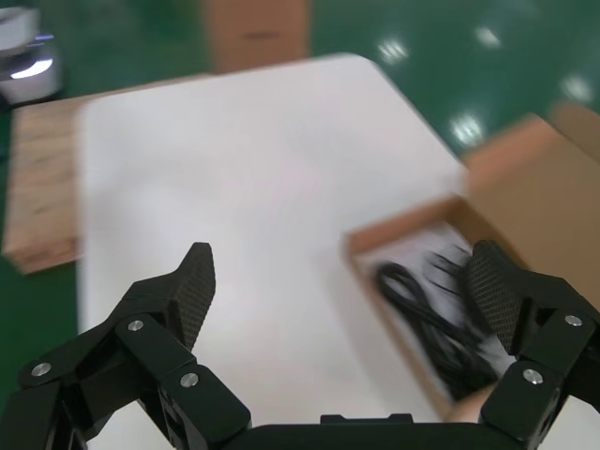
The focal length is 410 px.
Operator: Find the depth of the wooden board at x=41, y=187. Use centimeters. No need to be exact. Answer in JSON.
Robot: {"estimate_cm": 63}
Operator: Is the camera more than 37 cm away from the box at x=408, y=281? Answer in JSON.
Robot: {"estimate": true}
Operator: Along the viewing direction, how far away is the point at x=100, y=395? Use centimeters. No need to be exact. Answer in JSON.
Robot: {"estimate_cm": 9}
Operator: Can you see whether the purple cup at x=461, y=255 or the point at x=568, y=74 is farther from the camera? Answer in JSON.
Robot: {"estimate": null}
